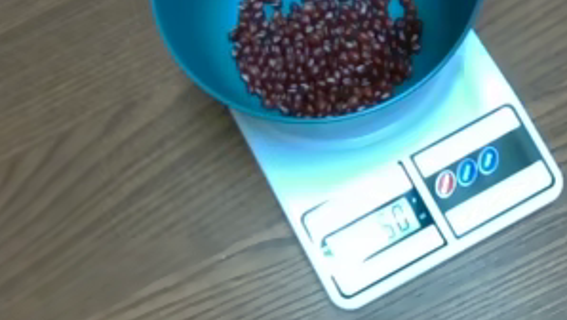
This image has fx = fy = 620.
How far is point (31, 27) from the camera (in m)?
0.426
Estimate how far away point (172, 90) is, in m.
0.408
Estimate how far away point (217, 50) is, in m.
0.354
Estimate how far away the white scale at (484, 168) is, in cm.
36.6
